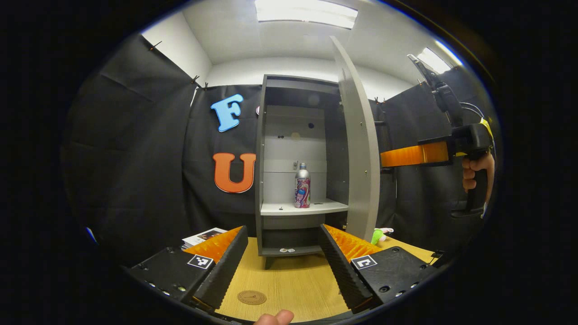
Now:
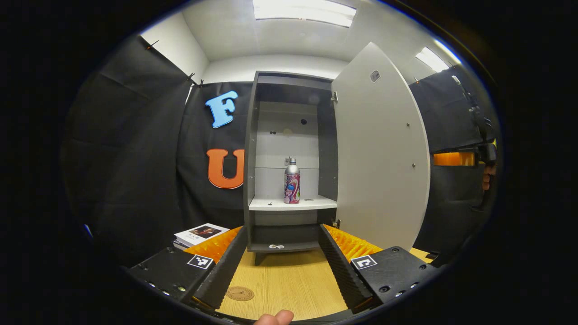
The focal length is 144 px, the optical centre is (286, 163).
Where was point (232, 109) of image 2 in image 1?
[238, 113]
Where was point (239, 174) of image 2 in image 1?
[246, 178]
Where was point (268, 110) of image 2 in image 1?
[276, 114]
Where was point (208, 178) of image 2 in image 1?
[214, 182]
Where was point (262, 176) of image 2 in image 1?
[271, 180]
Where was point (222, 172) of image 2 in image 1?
[229, 176]
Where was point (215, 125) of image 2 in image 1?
[221, 129]
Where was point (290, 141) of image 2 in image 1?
[298, 145]
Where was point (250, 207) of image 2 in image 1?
[261, 212]
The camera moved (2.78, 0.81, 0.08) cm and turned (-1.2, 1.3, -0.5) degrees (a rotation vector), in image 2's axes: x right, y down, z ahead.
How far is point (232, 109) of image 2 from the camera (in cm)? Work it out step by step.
Match in image 1: (238, 113)
Lens distortion: too large to triangulate
Estimated depth ~ 94.4 cm
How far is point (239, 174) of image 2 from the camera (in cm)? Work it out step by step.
Match in image 1: (246, 178)
Lens distortion: small
Corrected for the turn = (246, 178) rotated by (1.2, -1.3, 0.5) degrees = (242, 175)
Parallax in x = 242 - 239 = 3 px, too small to triangulate
Estimated depth ~ 86.0 cm
